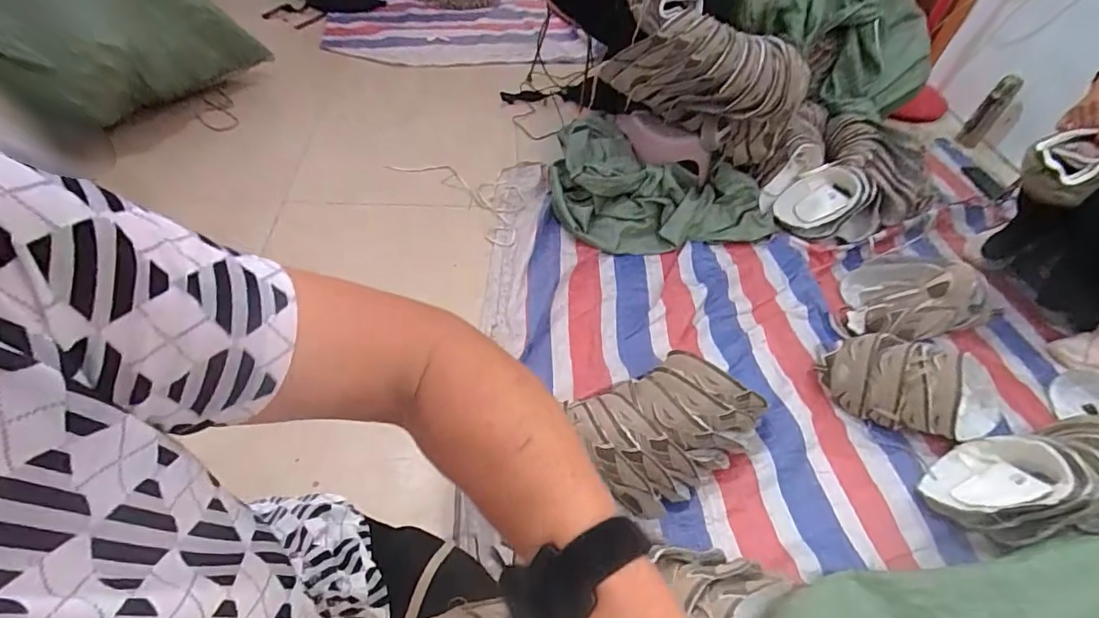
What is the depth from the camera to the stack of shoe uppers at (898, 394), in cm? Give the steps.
Edges: (815, 365), (1001, 404)
True span across the view: about 36.1 cm
Span in pixels = sqrt((1001 - 815)^2 + (404 - 365)^2) = 190 px
Focal length: about 500 px
Depth = focal length * true span / span in pixels = 500 * 36.1 / 190 = 95.0 cm
